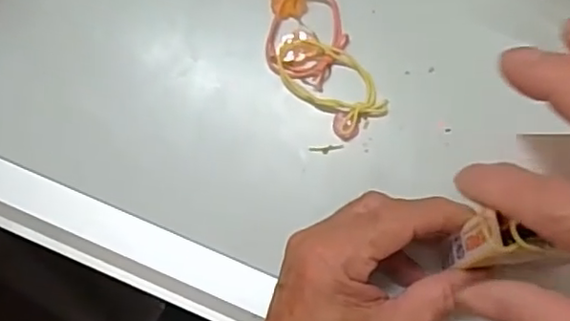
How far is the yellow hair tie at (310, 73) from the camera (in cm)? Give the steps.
Opposite edges: (283, 38), (368, 120)
Physical span ≈ 7.0 cm
Span in the image = sqrt((368 - 283)^2 + (120 - 38)^2) = 118 px
Focal length ≈ 640 px
Distance from the camera = focal length * physical span / span in the image = 640 * 7.0 / 118 = 38.0 cm
